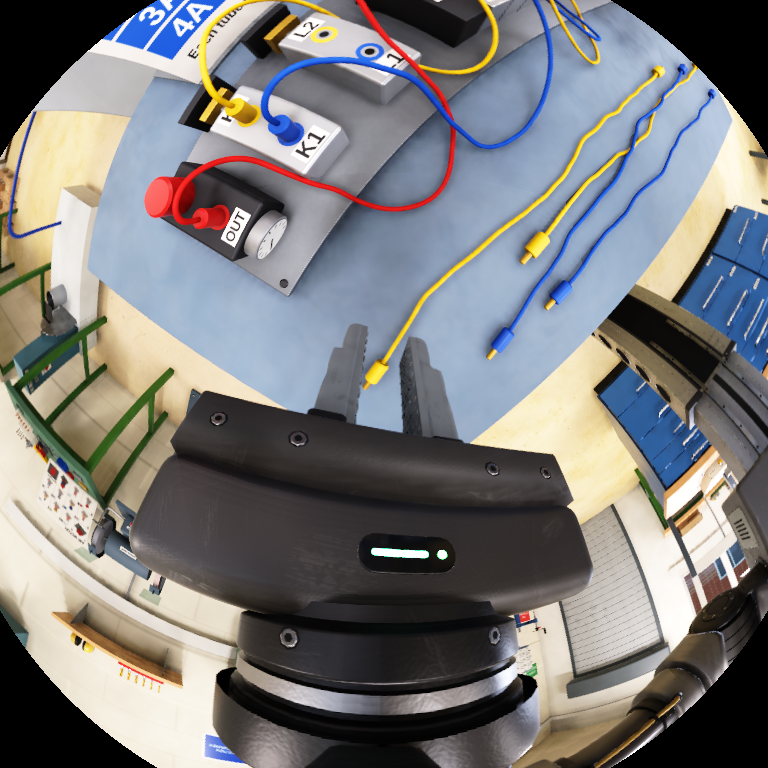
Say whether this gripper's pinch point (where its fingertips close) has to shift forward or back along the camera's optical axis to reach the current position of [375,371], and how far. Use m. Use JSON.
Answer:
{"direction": "forward", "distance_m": 0.112}

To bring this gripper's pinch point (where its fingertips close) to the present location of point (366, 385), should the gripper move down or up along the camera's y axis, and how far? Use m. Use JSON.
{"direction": "down", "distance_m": 0.023}

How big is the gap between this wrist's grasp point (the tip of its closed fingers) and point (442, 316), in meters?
0.12

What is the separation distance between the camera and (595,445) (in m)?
1.68

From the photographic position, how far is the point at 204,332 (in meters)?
0.25

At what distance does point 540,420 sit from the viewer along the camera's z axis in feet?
4.92

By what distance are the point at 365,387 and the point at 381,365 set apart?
0.108ft

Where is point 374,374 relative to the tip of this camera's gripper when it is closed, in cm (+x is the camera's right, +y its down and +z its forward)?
(-1.0, 1.2, 11.3)

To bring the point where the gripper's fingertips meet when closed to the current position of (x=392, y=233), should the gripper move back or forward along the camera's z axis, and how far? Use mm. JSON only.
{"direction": "forward", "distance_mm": 51}

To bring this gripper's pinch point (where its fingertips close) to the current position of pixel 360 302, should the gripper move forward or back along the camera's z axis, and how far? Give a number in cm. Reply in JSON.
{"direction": "forward", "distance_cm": 8.6}

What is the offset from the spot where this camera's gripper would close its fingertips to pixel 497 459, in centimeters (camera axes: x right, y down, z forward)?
(3.2, 4.3, -8.2)

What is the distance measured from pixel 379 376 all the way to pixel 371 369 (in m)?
0.01

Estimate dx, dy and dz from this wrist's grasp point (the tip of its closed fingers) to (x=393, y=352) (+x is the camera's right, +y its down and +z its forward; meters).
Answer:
(0.009, -0.010, 0.115)

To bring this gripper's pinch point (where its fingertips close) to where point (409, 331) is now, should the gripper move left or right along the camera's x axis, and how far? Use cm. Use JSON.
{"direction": "right", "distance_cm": 2.4}

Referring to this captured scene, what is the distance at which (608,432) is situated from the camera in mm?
1599

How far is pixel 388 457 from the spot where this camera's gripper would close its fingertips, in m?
0.10

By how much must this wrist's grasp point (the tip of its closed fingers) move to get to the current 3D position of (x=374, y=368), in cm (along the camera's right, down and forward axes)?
(-1.0, 0.6, 11.2)

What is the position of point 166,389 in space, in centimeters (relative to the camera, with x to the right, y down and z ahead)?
(-145.4, 3.7, 138.6)

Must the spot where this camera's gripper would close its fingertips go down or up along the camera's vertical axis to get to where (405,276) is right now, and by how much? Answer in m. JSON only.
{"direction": "up", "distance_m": 0.073}
